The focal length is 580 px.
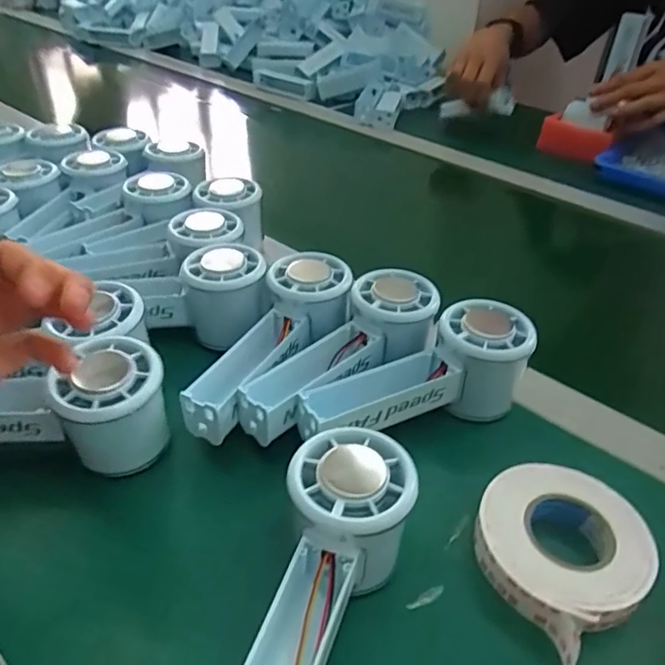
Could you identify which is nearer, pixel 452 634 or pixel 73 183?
pixel 452 634

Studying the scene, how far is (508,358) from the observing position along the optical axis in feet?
1.09

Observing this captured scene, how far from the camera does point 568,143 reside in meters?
0.77

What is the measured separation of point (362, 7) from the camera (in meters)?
1.00

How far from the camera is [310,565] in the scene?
0.25 metres

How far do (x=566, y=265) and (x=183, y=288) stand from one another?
84.0 cm

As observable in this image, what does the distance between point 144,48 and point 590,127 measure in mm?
811

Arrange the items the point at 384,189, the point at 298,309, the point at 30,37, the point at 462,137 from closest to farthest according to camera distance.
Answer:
the point at 298,309 < the point at 462,137 < the point at 384,189 < the point at 30,37

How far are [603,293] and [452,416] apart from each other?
2.680 ft

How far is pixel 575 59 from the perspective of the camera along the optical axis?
3.286 feet

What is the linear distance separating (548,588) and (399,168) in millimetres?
903

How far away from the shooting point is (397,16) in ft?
3.30

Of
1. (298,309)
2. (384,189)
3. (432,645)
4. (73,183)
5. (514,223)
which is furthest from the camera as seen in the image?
(384,189)

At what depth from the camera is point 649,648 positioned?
0.26 meters

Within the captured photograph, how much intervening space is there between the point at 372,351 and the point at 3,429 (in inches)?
8.38

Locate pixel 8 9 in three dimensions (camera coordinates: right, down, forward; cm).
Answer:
(-74.8, -74.4, 133.0)

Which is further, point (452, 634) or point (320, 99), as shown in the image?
point (320, 99)

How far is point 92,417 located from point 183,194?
0.854 ft

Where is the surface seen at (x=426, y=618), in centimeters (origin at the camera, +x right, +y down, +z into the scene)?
(4.4, 13.2, 26.7)

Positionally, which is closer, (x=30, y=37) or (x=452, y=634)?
(x=452, y=634)

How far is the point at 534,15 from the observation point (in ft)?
3.10

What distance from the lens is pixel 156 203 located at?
0.48 m

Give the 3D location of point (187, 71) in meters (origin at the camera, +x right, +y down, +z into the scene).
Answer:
(-0.253, -0.455, 1.007)
